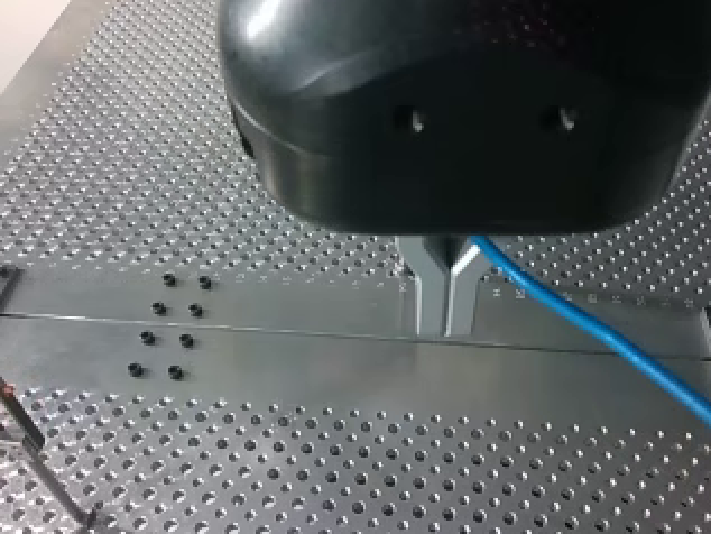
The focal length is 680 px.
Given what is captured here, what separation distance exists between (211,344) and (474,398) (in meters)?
0.208

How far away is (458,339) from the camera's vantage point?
535mm

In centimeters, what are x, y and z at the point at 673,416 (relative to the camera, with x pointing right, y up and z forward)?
(23.3, -10.9, 48.6)

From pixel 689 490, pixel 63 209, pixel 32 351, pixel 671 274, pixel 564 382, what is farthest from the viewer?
pixel 63 209

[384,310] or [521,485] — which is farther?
[384,310]

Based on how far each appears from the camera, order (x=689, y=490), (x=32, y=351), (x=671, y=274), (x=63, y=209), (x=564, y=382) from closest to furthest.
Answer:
1. (x=689, y=490)
2. (x=564, y=382)
3. (x=32, y=351)
4. (x=671, y=274)
5. (x=63, y=209)

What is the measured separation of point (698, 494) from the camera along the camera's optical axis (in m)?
0.447

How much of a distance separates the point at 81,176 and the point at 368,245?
0.292 meters

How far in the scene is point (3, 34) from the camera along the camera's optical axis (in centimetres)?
175.2

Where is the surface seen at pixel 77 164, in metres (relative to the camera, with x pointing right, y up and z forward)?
(-0.272, 0.100, 0.691)

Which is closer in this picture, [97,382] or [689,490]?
[689,490]

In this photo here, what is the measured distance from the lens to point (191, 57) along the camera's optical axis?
0.818 m

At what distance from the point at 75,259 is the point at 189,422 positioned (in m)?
0.203

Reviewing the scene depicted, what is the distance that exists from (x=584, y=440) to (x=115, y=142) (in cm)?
53.3

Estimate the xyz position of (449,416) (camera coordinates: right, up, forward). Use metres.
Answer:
(0.069, -0.109, 0.491)

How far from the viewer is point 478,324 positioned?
548mm

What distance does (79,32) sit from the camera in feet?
2.816

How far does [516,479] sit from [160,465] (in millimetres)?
246

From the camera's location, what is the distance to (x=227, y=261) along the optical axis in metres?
0.600

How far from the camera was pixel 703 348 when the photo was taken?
0.524m

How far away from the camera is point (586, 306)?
1.825 feet

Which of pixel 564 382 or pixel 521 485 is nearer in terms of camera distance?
pixel 521 485

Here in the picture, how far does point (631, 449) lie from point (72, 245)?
0.489 m
